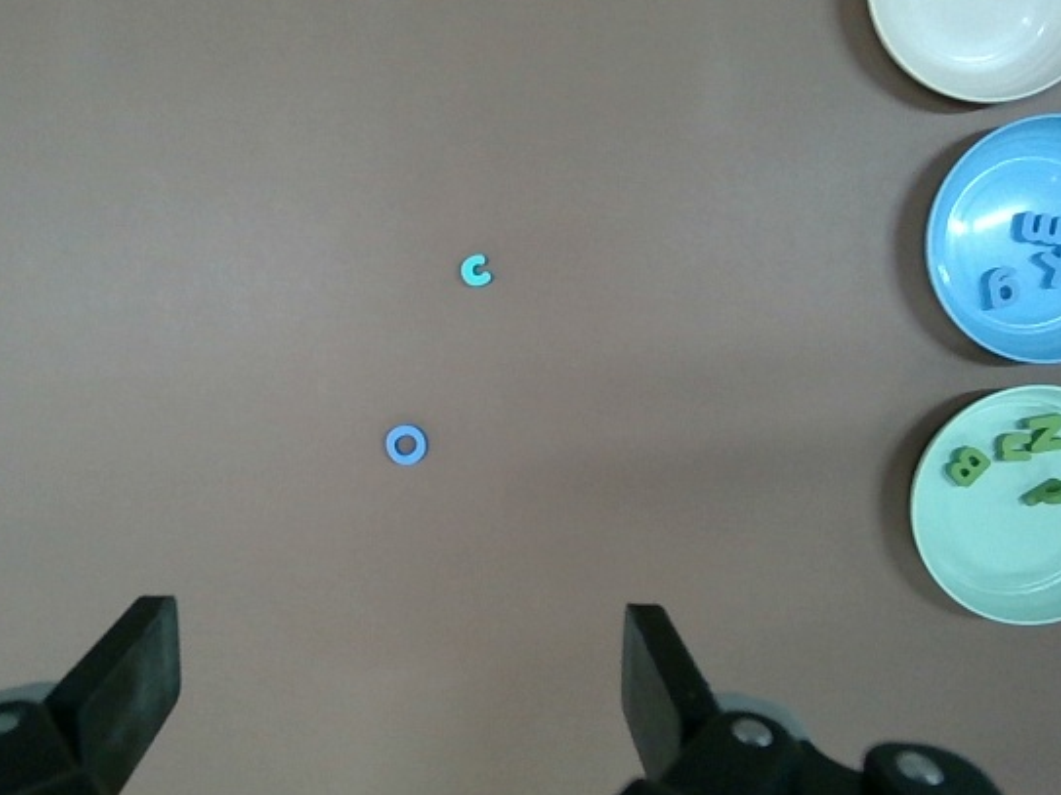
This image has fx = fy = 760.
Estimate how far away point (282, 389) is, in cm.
62.8
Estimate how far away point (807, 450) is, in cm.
63.3
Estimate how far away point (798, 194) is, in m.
0.621
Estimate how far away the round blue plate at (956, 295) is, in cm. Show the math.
True span ≈ 18.1 cm
Edges: (996, 129), (996, 354)
Span in pixels = 354 - 129 = 225 px
Depth = focal length · true span / span in pixels = 760 · 18.1 / 225 = 61.1 cm
